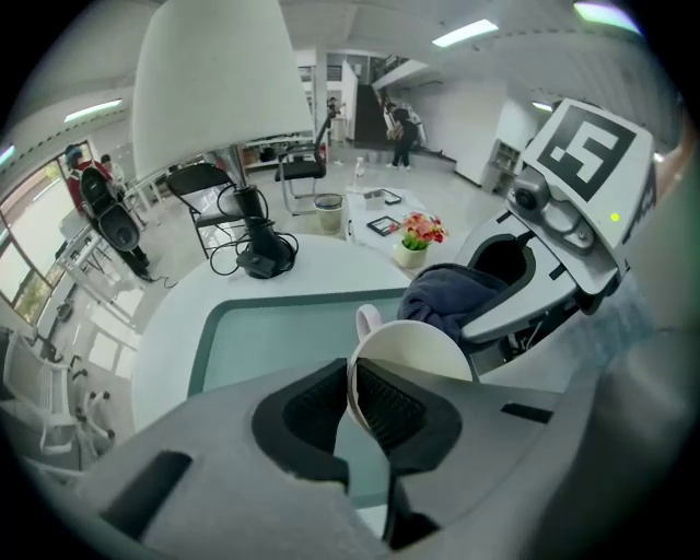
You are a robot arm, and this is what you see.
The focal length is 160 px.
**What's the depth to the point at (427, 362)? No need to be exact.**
about 114mm

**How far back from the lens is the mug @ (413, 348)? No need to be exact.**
about 116mm

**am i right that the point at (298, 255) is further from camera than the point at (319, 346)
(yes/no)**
yes

